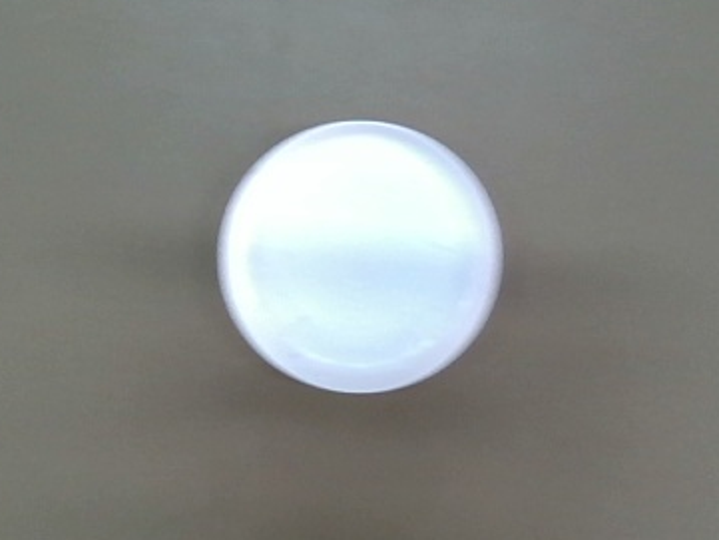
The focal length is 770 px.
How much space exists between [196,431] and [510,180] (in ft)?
0.939

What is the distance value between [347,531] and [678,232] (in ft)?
1.058

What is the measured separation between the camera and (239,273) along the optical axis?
52.4 centimetres

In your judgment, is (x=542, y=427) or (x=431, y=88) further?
(x=542, y=427)

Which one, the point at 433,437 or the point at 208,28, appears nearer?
the point at 208,28

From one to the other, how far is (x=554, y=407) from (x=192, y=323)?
26.8 cm

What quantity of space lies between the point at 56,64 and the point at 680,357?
1.558ft

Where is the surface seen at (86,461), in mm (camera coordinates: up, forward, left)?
(-141, 559, 201)

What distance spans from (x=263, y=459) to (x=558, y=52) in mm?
349

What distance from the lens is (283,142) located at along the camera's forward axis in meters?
0.524

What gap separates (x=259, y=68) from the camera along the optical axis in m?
0.516

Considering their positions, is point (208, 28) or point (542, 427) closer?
point (208, 28)

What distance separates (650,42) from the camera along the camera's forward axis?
0.517 meters

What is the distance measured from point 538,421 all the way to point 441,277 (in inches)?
5.19

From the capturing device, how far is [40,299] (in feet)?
1.768

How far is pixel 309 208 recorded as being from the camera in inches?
20.67

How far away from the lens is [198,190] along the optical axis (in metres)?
0.529

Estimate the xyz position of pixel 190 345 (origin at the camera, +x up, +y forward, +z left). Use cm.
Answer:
(-5.4, 54.6, 12.0)

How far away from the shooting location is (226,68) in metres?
0.516

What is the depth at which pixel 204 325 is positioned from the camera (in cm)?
54.3

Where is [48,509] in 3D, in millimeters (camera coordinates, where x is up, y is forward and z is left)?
(-179, 564, 233)
